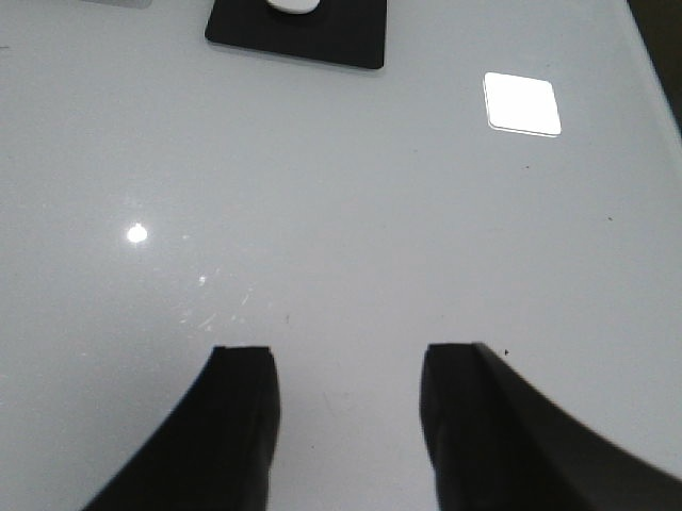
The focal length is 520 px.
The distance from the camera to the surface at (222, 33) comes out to 19 in.
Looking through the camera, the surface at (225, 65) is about 18 in away.
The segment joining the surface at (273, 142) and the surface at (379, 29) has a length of 7 in.
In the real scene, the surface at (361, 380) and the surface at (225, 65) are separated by 12 in, point to point.
